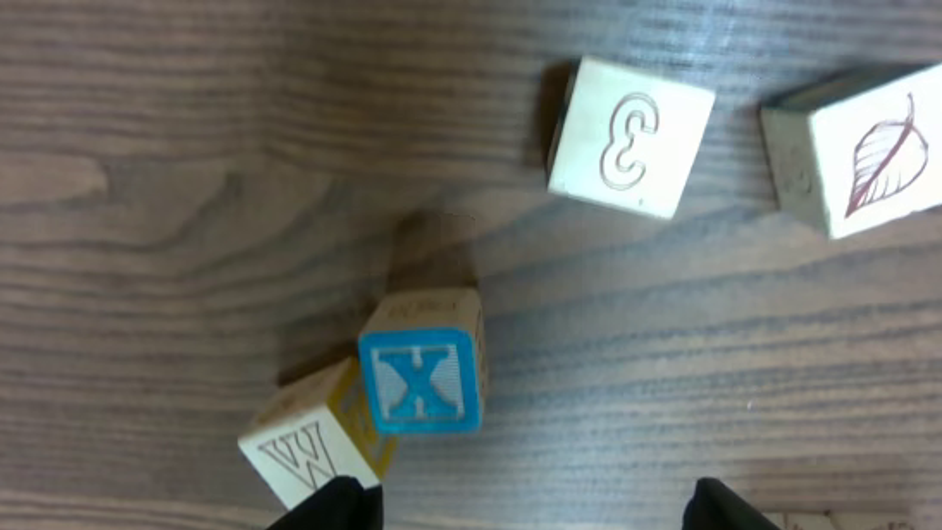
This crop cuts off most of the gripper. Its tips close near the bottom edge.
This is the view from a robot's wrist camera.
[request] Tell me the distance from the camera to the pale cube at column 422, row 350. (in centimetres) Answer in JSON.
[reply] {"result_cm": 14.3}
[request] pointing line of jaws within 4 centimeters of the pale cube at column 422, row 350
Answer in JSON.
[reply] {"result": true}
